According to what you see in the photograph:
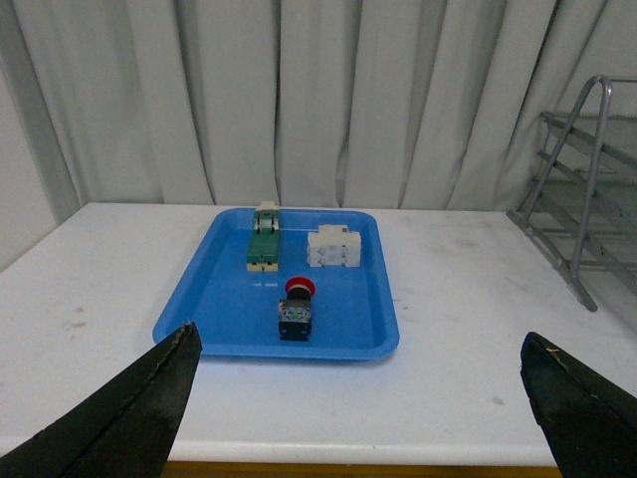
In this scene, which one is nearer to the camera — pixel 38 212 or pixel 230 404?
pixel 230 404

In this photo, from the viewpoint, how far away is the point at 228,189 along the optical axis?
713 mm

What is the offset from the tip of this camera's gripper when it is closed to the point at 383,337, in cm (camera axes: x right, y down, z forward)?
(6.2, 7.8, 32.8)

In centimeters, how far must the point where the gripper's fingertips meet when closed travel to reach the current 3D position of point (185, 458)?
32.3

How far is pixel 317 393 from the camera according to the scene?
0.40m

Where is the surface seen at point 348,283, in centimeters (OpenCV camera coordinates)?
(4.3, 5.3, 55.4)

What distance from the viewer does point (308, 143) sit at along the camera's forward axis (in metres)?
0.66

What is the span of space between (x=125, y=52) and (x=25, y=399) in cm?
48.7

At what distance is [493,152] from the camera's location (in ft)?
2.17

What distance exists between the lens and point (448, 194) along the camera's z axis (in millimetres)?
722

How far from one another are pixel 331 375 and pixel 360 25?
0.47 metres

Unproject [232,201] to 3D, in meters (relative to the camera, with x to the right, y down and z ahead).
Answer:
(-0.157, -0.079, 0.728)

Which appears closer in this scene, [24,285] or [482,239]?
[24,285]

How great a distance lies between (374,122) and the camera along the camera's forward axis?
635 millimetres

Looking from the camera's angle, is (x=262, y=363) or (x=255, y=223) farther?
(x=255, y=223)

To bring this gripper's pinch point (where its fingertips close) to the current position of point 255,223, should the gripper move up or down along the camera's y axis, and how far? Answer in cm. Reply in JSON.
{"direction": "up", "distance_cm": 5.6}

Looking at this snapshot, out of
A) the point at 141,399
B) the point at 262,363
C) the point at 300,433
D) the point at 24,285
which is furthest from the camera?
the point at 24,285

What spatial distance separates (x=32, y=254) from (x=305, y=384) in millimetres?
489

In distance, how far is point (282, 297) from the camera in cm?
52.4

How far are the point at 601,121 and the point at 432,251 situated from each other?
10.81 inches

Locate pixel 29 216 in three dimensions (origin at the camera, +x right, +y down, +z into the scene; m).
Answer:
(-0.463, -0.045, 0.631)

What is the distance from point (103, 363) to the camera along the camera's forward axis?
42.4cm

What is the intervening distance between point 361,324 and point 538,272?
29.3cm

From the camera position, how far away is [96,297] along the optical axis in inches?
20.46

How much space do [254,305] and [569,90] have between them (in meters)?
0.57

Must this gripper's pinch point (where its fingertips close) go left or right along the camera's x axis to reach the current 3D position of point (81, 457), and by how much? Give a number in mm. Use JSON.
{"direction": "left", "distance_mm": 45}

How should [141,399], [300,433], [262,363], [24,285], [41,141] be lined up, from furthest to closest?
[41,141] → [24,285] → [262,363] → [300,433] → [141,399]
